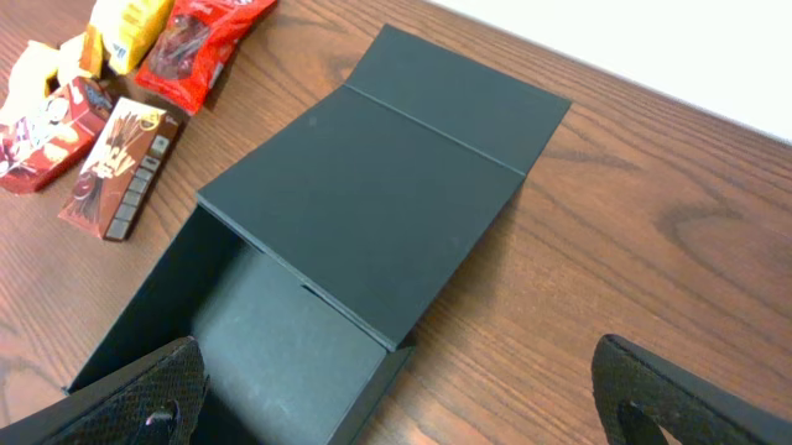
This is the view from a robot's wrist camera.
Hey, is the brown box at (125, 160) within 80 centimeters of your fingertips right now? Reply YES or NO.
YES.

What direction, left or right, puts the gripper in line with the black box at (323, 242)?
Left.

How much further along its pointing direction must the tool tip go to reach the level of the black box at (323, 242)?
Approximately 19.3 centimeters.

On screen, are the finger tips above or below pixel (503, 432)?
Above.

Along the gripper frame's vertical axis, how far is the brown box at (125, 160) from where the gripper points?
Down by 4.4 centimeters.

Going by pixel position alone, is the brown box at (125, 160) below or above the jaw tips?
Above.

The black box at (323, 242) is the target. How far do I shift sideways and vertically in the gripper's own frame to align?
Left by 5.2 centimeters, down by 6.8 centimeters.

